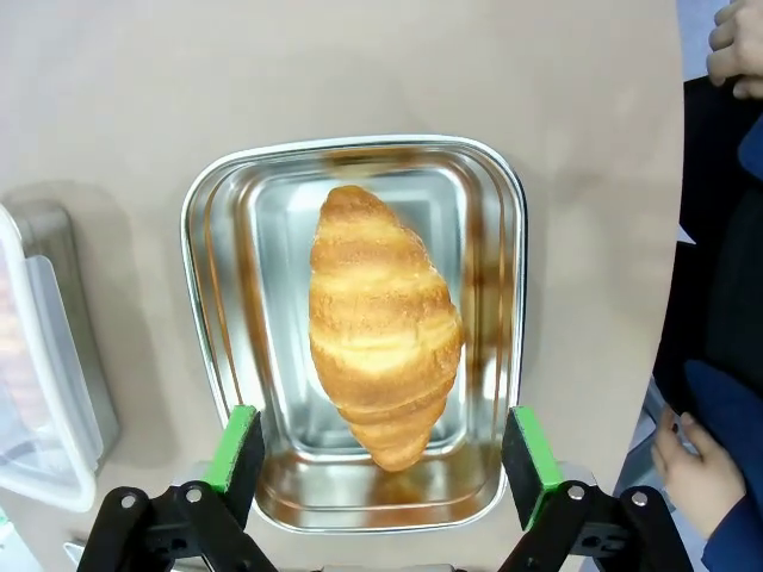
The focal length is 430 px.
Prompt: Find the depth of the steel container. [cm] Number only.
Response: 16.7

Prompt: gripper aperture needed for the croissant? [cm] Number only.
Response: 6.6

